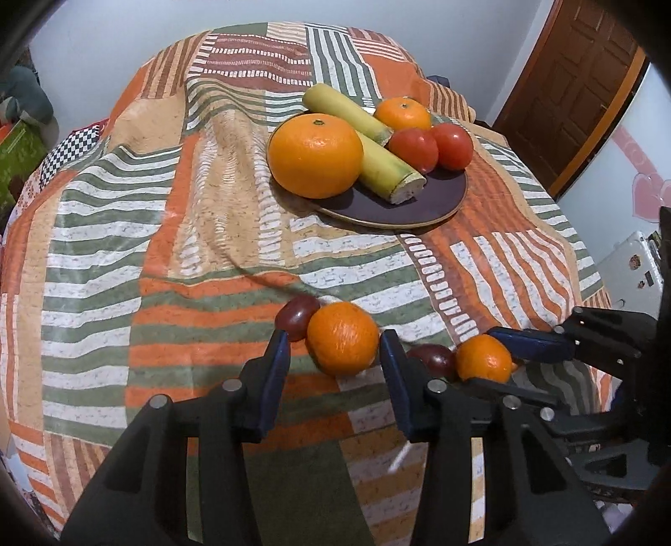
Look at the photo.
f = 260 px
Operator: How far is pixel x=520, y=431 from where the picture was taken?
Robot: About 4.8 centimeters
Operator: How far back from the lens is pixel x=459, y=291?
Robot: About 16.0 centimeters
Operator: Which of pixel x=269, y=201 or pixel x=131, y=291 is the shorter distance from the camera?
Robot: Pixel x=131, y=291
Operator: 30 centimeters: is pixel x=144, y=313 farther than that from the camera?
Robot: Nope
Operator: dist pixel x=131, y=291 to pixel x=269, y=201?
Robot: About 12.0 centimeters
Operator: Figure out whether pixel x=136, y=203 or pixel x=428, y=347 is nearer the camera.
Robot: Pixel x=428, y=347
Operator: How far off is pixel x=459, y=291 from pixel x=428, y=347?
Robot: About 5.3 centimeters
